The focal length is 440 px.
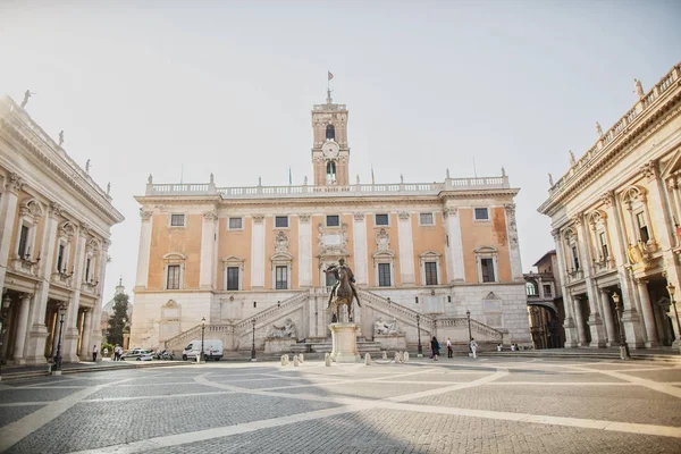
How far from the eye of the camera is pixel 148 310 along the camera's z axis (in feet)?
125

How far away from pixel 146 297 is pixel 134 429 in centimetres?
3452

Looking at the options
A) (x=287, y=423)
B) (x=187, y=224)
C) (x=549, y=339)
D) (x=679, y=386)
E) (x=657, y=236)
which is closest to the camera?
(x=287, y=423)

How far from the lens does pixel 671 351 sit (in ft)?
64.8

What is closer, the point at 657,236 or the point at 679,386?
the point at 679,386

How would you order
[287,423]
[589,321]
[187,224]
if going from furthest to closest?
[187,224] > [589,321] > [287,423]

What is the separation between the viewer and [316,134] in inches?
2156

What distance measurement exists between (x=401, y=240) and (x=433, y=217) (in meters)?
3.97

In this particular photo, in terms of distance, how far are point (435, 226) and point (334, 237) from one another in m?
9.82

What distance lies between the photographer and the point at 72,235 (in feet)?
89.9

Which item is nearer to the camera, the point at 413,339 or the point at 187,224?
the point at 413,339

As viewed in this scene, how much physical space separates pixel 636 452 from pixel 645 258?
72.6 ft

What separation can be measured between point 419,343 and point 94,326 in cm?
2300

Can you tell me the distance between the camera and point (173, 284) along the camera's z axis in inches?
1537

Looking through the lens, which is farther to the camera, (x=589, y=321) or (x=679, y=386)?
(x=589, y=321)

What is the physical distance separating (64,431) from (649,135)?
85.5 feet

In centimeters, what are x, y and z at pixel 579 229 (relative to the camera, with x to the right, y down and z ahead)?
(1660, 20, 3033)

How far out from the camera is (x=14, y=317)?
76.1ft

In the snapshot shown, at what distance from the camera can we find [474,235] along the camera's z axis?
4084cm

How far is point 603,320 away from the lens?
92.7 ft

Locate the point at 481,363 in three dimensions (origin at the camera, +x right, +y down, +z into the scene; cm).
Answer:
(689, 667, 2128)

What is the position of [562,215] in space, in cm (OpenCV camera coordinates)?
(1706, -92, 3356)

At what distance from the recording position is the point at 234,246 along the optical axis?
1618 inches
